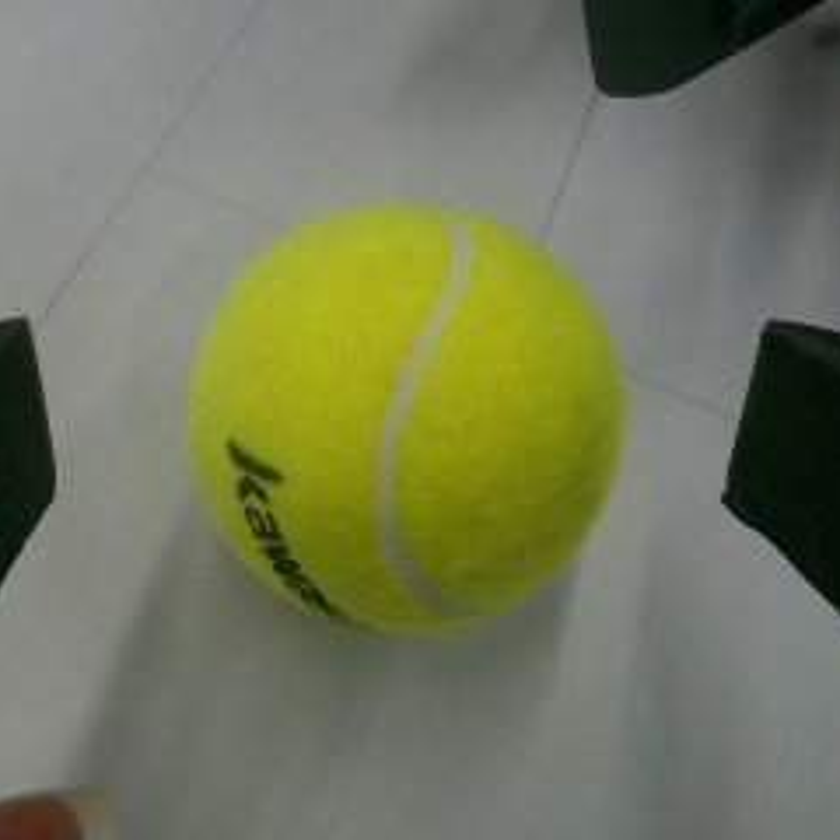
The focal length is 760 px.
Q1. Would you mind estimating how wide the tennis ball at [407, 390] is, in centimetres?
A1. 6.1 centimetres

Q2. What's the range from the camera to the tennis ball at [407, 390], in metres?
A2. 0.094 metres

